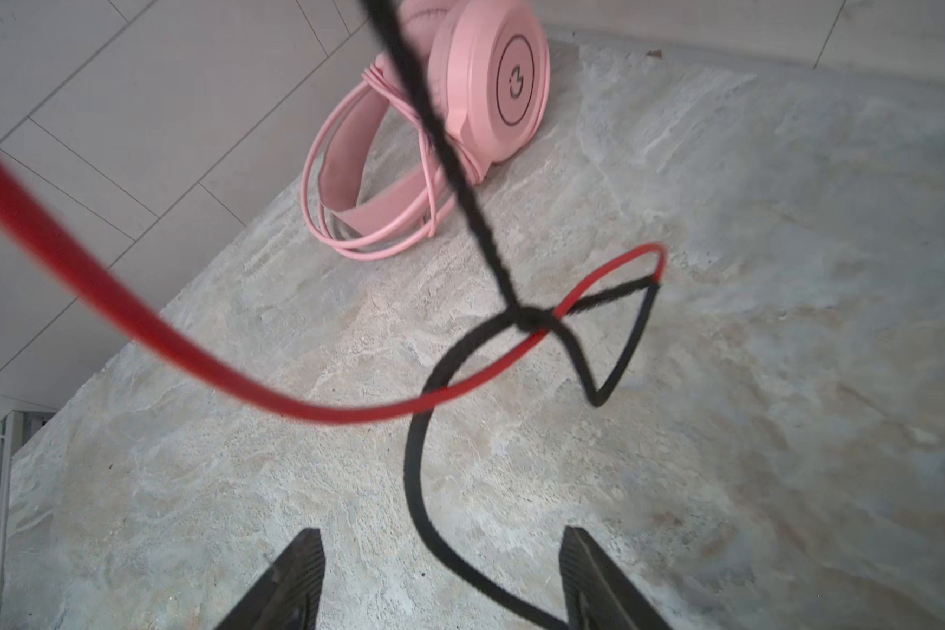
Counting only the direction the gripper points, the all-pink padded headset at (491,80) is ahead of the jaw tips by 231 mm.
For a straight-on approach to the all-pink padded headset at (491,80), shift the end effector 39 mm to the right and 123 mm up.
